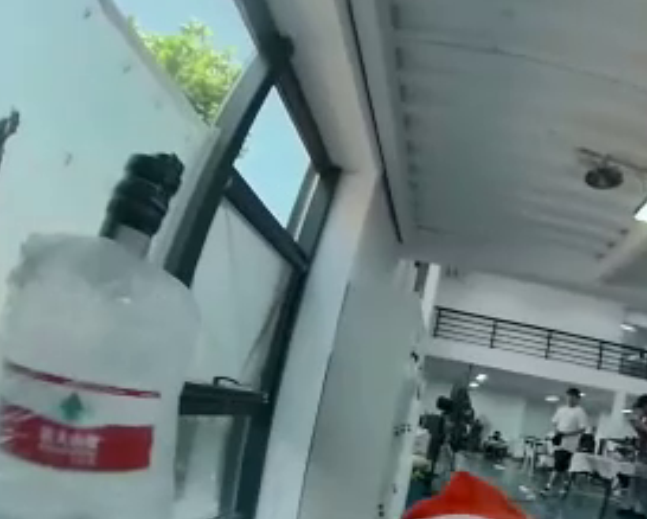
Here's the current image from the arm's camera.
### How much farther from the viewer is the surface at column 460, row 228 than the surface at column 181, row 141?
1.80 m

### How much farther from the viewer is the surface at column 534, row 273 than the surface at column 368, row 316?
0.87 m

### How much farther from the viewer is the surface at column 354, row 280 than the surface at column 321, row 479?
0.52 m

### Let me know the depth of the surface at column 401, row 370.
1.79 m

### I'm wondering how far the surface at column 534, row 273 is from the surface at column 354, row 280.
1.78 m

